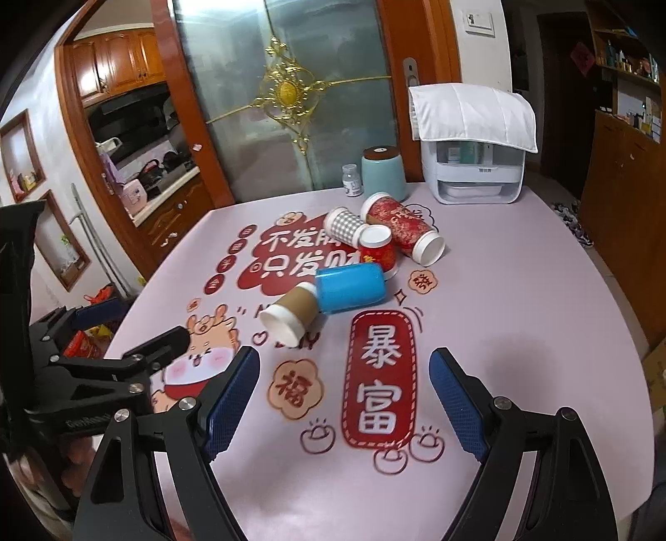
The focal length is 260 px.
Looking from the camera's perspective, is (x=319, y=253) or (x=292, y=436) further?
(x=319, y=253)

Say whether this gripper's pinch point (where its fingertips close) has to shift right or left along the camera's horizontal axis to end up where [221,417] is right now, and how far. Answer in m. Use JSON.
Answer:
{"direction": "left", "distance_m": 0.046}

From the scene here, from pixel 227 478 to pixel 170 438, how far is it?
29.6 cm

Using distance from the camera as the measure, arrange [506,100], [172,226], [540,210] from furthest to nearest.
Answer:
1. [172,226]
2. [540,210]
3. [506,100]

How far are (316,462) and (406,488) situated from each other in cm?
11.3

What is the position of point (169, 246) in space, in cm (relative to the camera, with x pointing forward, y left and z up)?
(142.2, 118.5, 26.5)

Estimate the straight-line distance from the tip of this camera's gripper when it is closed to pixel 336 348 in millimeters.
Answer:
247

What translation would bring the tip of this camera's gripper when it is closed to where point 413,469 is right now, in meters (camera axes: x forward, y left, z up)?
(0.101, -0.079, -0.175)

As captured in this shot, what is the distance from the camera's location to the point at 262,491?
230 mm

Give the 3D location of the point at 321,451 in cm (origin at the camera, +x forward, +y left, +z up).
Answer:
(26.6, 2.9, -20.3)

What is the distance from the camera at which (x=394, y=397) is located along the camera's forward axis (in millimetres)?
301

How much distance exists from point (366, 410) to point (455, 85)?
0.66m

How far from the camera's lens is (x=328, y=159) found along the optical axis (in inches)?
29.57

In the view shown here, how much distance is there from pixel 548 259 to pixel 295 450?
57.2 centimetres

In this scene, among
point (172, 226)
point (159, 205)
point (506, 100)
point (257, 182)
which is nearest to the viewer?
point (506, 100)

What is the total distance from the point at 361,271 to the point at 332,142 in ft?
1.75

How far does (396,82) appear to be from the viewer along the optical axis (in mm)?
526

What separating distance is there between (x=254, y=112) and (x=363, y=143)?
0.37 m

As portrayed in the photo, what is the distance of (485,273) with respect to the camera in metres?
0.42

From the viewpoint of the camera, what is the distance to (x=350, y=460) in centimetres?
25.3

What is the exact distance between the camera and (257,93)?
0.58 meters

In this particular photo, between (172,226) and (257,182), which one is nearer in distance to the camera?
(257,182)

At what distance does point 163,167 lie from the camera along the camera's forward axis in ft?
5.33

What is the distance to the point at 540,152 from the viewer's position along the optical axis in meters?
2.31

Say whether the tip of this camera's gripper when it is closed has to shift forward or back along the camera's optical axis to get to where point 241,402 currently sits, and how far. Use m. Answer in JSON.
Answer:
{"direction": "back", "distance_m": 0.034}

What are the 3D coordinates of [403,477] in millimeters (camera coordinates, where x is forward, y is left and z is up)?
(227, -67, -219)

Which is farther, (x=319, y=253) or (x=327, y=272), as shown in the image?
(x=319, y=253)
